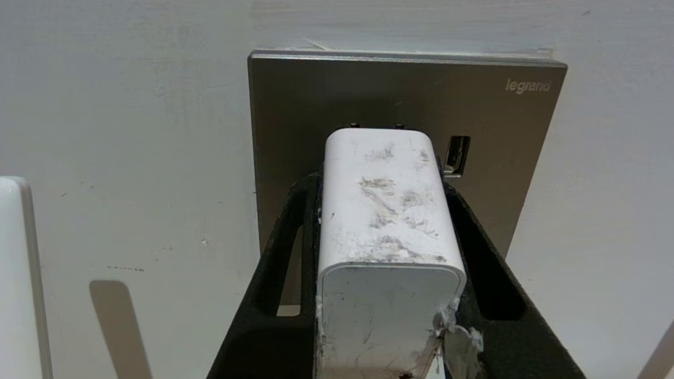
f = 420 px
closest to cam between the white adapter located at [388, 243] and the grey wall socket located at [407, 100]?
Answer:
The white adapter
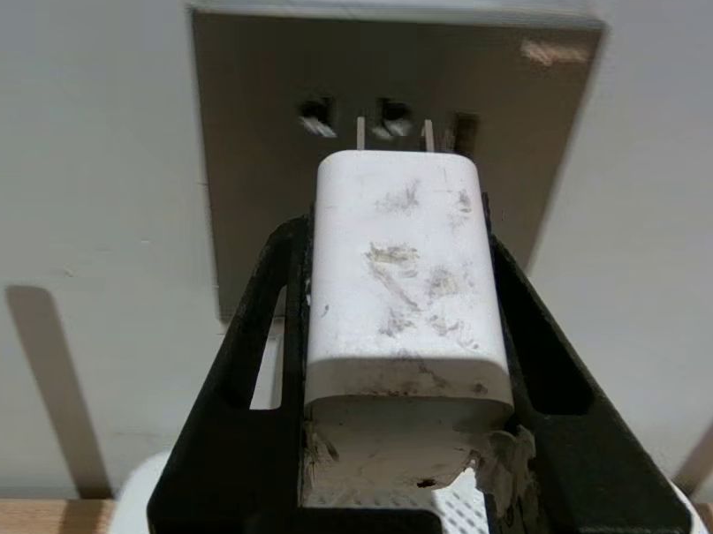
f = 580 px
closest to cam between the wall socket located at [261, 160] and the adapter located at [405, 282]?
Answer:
The adapter
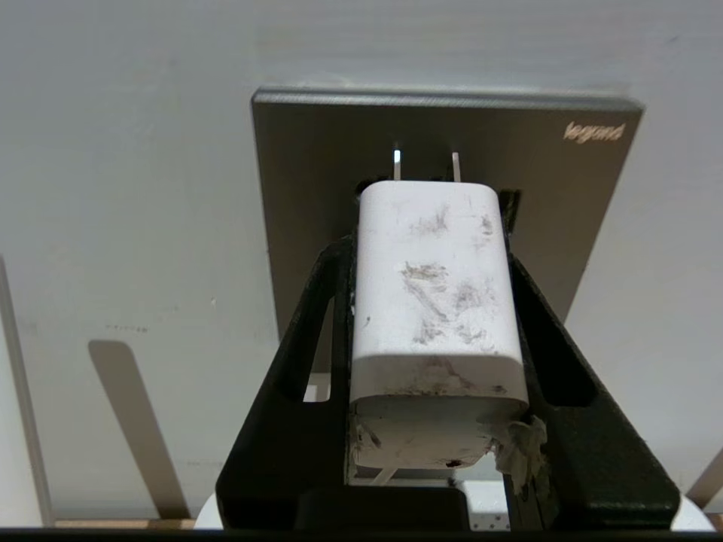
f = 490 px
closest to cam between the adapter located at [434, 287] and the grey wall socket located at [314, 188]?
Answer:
The adapter
